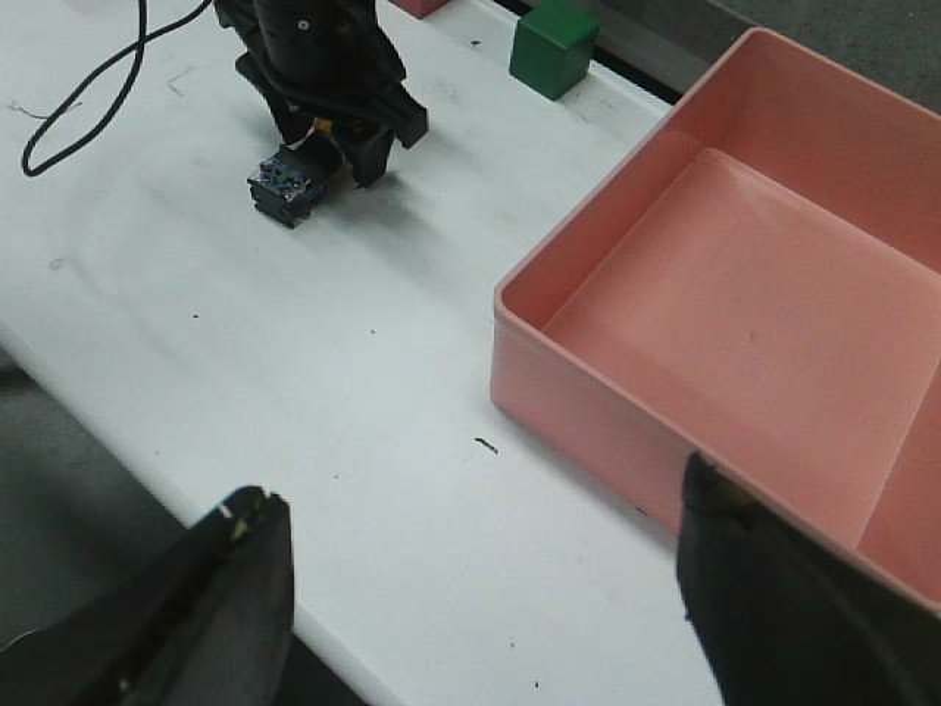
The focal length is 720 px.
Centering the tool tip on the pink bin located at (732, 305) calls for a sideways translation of 17.6cm to the right.
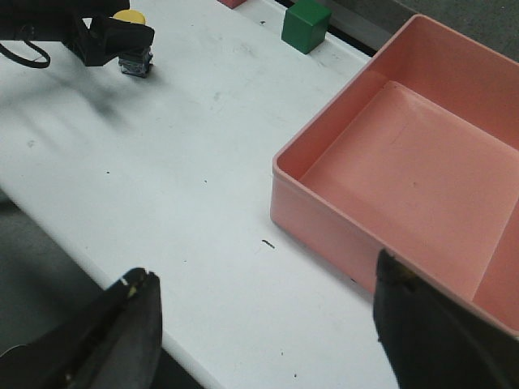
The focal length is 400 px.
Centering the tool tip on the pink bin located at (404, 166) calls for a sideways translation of 17.6cm to the right.
